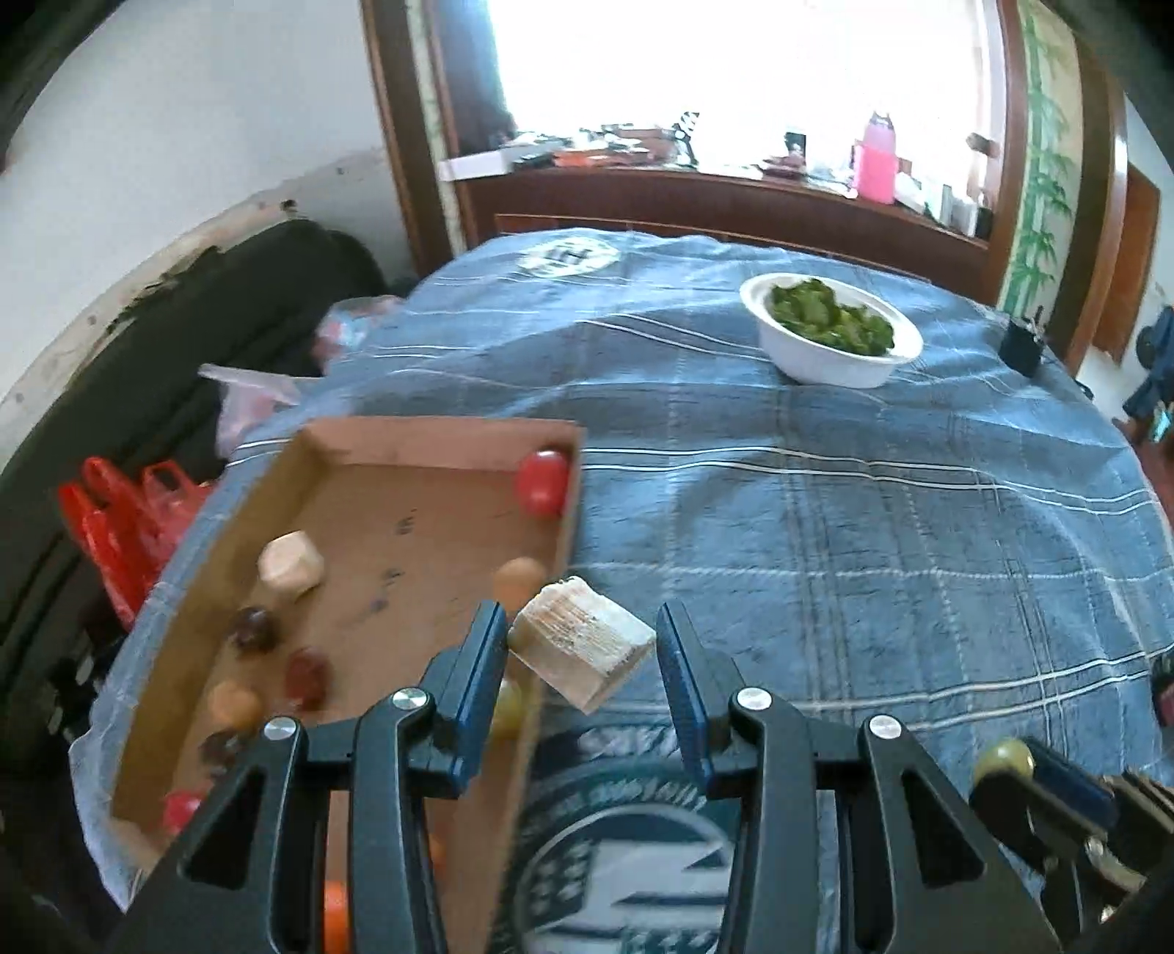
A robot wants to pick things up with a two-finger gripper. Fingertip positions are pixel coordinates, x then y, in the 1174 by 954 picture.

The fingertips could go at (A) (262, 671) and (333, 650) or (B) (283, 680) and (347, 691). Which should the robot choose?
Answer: B

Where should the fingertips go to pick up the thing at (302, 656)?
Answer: [[307, 740], [323, 633]]

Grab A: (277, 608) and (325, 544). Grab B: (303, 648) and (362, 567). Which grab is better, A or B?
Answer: A

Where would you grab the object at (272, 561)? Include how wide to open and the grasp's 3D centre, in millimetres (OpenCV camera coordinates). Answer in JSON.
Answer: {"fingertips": [[270, 608], [331, 542]], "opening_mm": 54, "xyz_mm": [-157, 44, 214]}

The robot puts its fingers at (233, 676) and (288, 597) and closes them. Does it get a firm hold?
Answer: No

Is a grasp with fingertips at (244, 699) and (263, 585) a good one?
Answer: No

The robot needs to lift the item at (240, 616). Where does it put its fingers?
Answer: [[225, 665], [304, 618]]

